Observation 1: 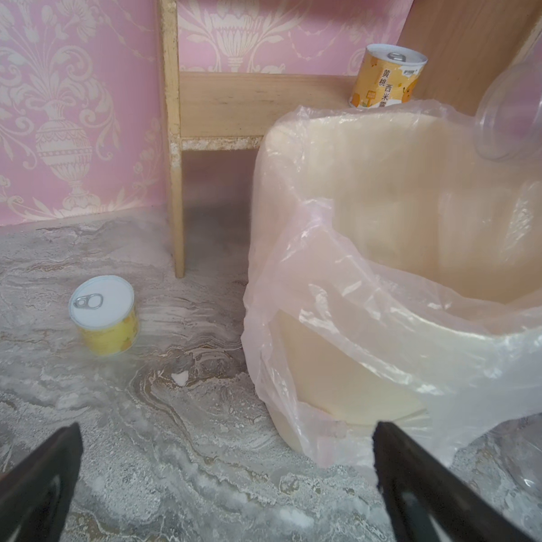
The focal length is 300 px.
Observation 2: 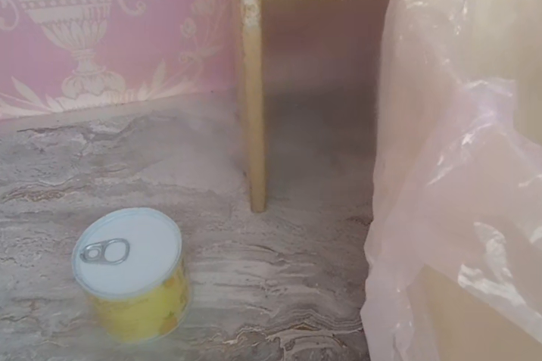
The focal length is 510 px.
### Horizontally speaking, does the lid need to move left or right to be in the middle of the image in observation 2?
right

